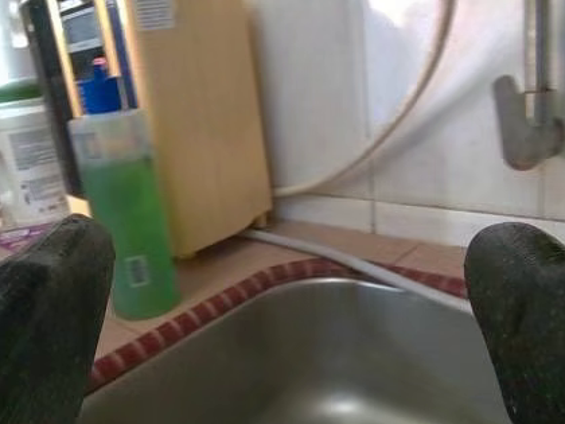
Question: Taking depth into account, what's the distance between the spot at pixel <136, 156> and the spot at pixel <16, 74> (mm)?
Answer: 384 millimeters

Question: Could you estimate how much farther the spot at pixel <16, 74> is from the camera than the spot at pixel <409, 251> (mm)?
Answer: 156 millimeters

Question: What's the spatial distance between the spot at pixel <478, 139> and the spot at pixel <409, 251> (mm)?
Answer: 122 millimeters

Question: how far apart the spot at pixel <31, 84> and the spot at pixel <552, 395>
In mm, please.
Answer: 755 millimeters

